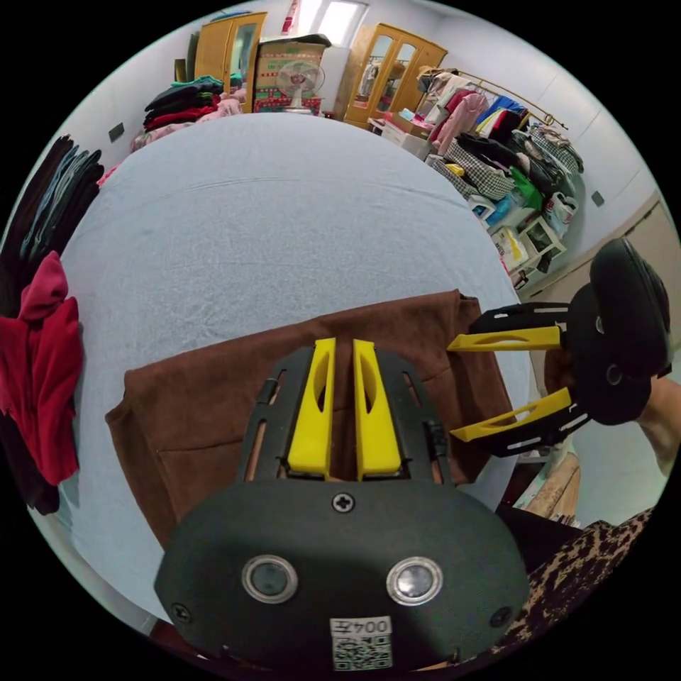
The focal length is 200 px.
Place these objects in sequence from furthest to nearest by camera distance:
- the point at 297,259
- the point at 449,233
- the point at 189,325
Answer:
the point at 449,233
the point at 297,259
the point at 189,325

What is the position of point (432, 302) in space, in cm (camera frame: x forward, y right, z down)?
(28.5, 13.7, -6.9)

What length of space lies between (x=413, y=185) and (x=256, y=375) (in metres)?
0.62

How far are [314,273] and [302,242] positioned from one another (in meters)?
0.07

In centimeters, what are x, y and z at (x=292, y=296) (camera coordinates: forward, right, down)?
(27.0, -7.1, -7.2)

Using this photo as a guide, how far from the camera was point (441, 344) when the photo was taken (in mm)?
280

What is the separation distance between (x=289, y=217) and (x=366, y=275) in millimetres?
179

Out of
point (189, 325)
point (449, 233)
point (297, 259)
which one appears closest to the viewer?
point (189, 325)

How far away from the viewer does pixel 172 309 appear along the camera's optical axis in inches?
8.80

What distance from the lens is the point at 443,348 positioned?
10.97 inches

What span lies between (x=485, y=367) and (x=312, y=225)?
0.39 metres

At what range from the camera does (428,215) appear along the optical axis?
40.4 cm

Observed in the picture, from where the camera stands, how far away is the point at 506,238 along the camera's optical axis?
1.47m

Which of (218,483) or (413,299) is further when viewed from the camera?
(413,299)

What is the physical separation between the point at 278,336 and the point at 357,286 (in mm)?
147

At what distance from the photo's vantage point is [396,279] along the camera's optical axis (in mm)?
319

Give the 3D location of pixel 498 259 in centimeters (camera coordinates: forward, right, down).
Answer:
(43.7, 44.4, -25.1)

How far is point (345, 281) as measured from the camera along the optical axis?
0.969 feet

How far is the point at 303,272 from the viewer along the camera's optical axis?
0.28 metres

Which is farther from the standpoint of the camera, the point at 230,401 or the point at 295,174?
the point at 295,174

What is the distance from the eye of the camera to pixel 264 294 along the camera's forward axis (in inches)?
10.30

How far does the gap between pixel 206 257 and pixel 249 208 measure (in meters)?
0.13
